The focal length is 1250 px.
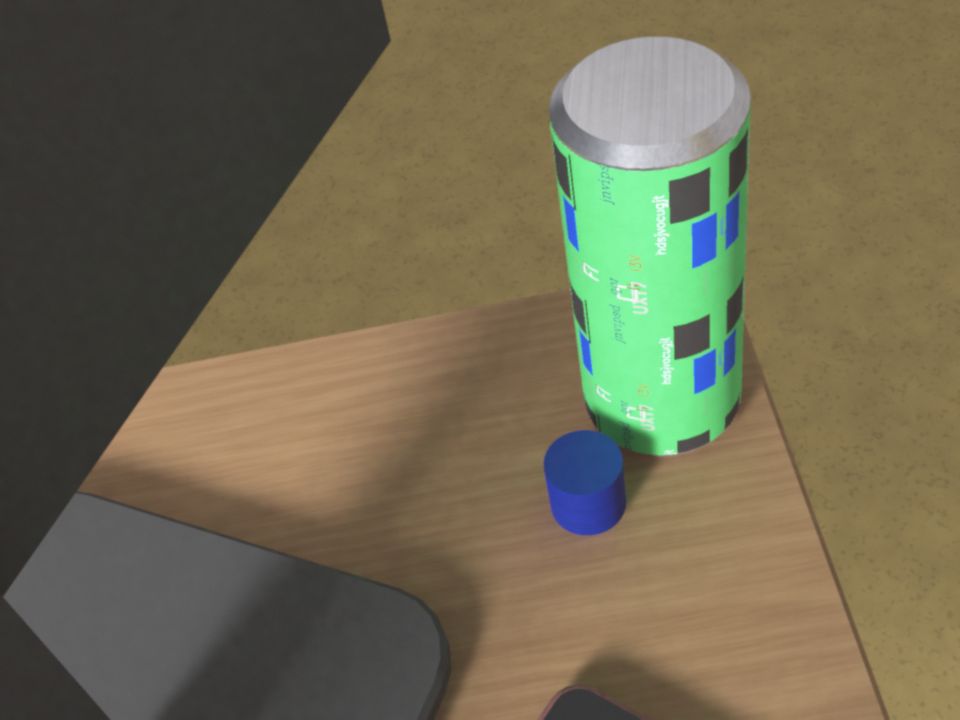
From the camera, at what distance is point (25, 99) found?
0.893 feet

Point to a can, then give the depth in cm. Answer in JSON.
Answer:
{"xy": [655, 237], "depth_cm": 33.3}

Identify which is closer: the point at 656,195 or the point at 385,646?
the point at 656,195

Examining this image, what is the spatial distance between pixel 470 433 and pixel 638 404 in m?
0.068

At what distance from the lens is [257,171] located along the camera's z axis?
36.4cm

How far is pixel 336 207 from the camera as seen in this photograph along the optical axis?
6.185 feet

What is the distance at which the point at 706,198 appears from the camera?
32.6 centimetres

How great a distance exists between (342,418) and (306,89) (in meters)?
0.122

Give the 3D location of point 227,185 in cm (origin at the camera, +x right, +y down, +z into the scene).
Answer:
(-7.1, -4.9, 35.1)

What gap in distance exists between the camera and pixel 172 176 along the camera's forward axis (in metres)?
0.327

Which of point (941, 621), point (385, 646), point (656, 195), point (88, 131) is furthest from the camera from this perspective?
point (941, 621)

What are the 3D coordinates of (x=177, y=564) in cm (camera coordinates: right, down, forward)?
(-9.8, 6.6, 40.2)

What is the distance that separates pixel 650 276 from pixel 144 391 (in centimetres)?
14.1

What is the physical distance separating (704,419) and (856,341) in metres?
1.254

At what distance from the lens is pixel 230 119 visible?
346 millimetres

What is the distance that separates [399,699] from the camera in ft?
1.185

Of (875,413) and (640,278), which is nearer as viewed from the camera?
(640,278)

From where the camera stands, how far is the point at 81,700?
0.294 m
